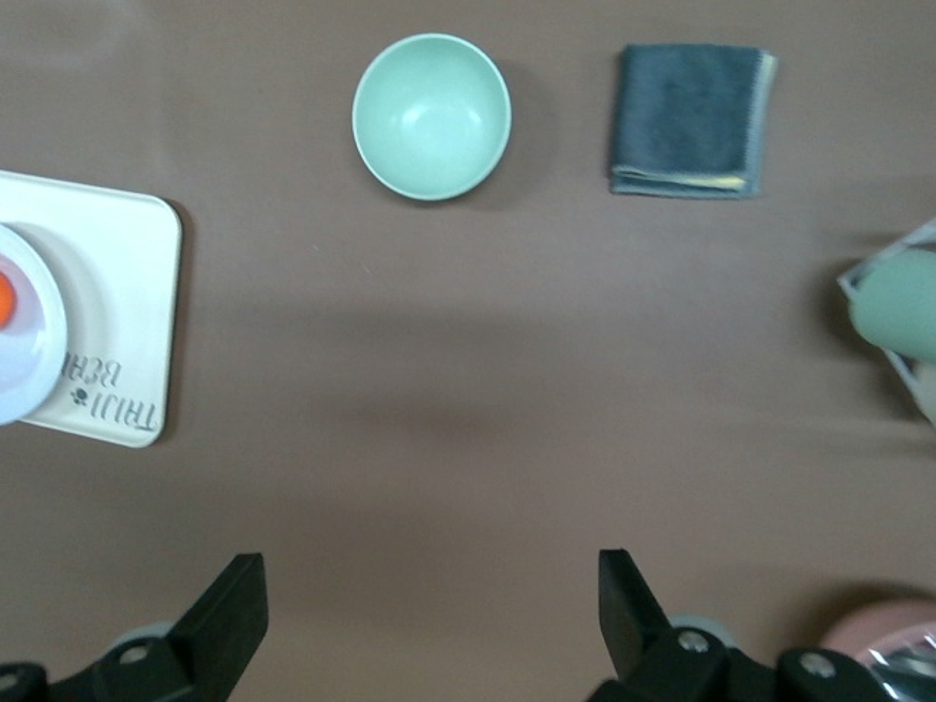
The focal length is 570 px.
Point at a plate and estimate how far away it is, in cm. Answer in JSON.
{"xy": [34, 337], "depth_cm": 61.3}
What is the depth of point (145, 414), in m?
0.605
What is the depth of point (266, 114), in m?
0.549
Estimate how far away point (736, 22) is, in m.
0.477
